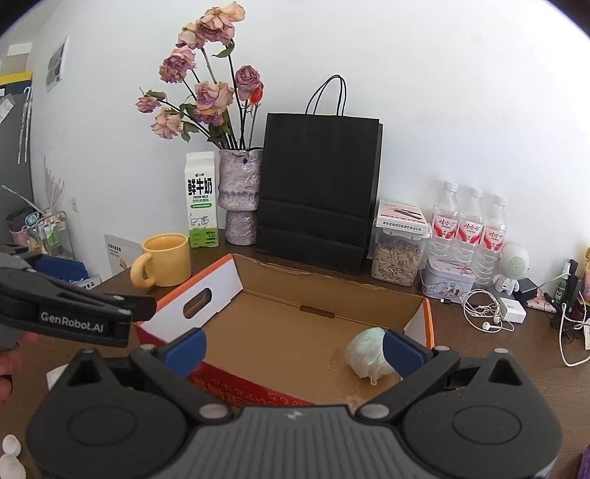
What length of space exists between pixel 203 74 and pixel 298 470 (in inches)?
35.40

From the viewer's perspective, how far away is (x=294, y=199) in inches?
23.02

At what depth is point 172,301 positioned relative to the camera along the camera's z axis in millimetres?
336

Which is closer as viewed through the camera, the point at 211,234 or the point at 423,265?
the point at 423,265

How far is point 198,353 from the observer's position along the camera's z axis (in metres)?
0.115

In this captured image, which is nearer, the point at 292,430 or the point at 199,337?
the point at 292,430

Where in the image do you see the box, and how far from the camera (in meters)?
(280,331), 0.398 meters

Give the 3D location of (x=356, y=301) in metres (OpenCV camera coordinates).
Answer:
(0.094, 0.055, 0.415)

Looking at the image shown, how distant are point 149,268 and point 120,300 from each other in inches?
14.11

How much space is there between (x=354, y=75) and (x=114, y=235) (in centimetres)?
120.8

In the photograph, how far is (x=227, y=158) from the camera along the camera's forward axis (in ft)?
1.922

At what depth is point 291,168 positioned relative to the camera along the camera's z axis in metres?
0.561

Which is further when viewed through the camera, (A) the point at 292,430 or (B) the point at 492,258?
(B) the point at 492,258

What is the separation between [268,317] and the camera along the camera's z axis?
1.403ft

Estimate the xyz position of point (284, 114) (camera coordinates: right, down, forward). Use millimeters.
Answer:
(-25, -328, 528)

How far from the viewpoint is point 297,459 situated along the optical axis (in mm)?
41

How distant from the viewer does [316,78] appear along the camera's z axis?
1.815ft

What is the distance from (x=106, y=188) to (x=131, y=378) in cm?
132.0
